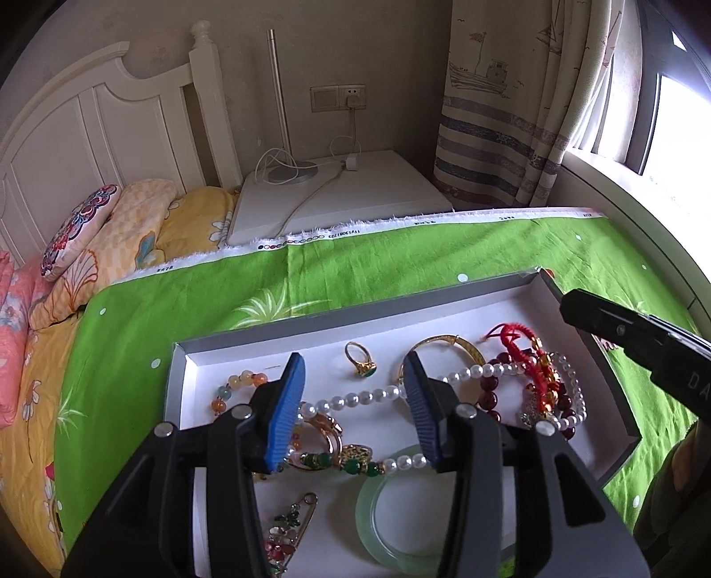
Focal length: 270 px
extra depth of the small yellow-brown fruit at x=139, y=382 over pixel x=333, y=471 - small yellow-brown fruit not visible
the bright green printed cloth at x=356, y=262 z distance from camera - 24 cm
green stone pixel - x=361, y=360
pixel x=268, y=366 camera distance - 18 cm
